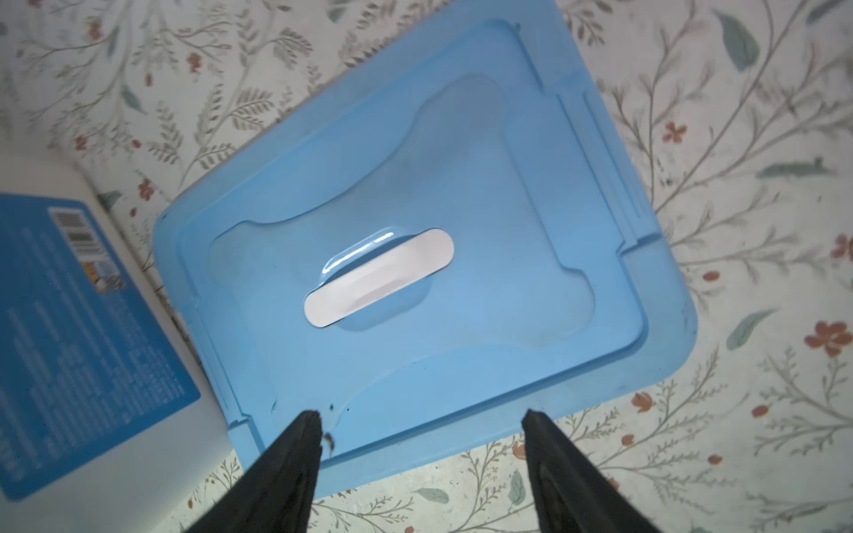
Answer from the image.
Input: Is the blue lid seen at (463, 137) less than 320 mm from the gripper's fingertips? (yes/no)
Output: Yes.
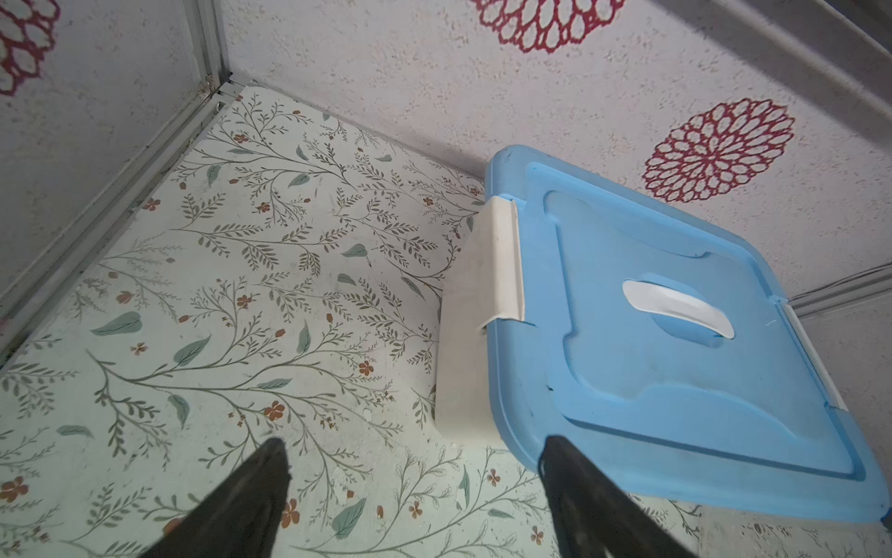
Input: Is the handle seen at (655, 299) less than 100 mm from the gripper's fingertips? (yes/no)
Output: No.
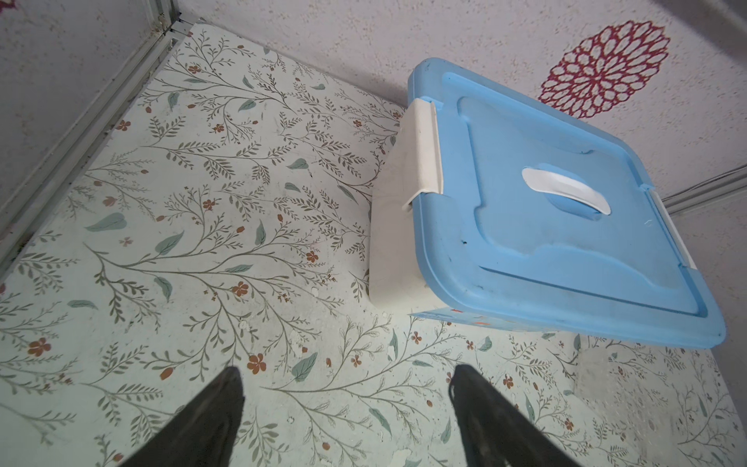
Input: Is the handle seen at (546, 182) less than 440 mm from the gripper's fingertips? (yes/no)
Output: Yes.
